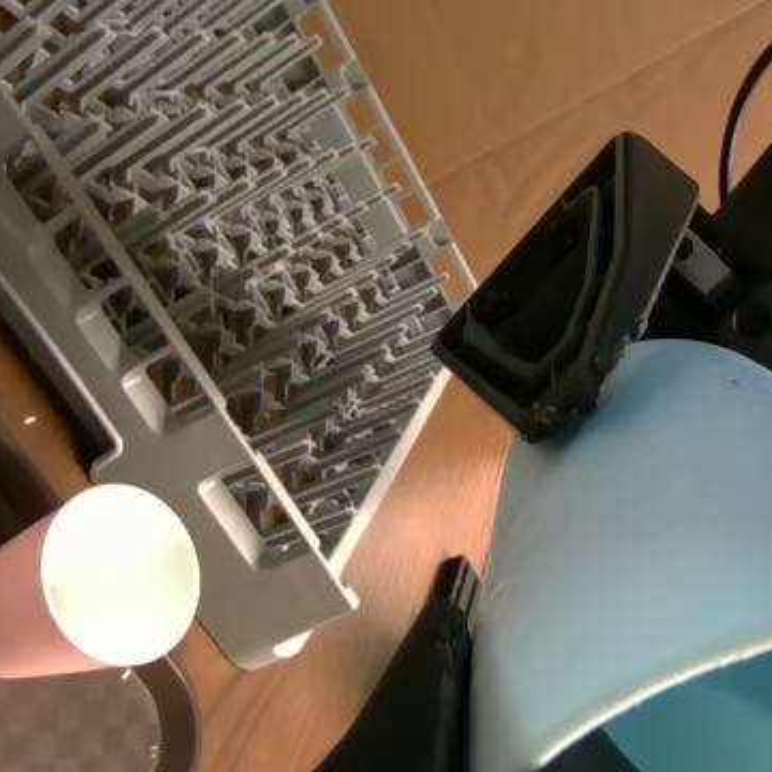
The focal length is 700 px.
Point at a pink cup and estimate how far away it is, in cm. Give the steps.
Pixel: (78, 601)
Opposite edges: (62, 505), (81, 669)
Size in pixels = √((81 - 62)² + (669 - 505)²) = 165 px
Real size ≈ 6.5 cm
Depth = focal length × real size / size in pixels = 700 × 6.5 / 165 = 27.6 cm
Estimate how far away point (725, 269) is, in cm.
16.9
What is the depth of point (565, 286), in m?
0.145
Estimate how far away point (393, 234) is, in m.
0.733
